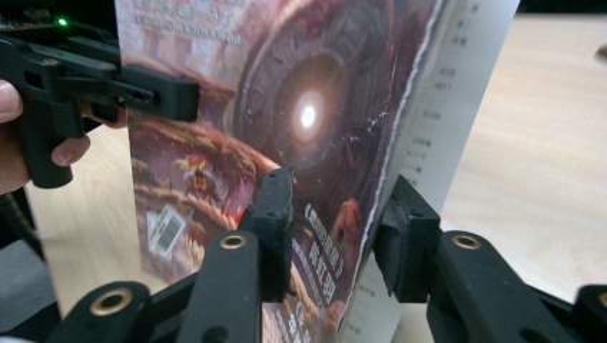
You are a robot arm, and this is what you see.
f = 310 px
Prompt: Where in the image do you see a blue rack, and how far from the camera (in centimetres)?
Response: I can't tell, because I don't see any blue rack.

Prompt: Find the cover and give the pixel.
Response: (301, 113)

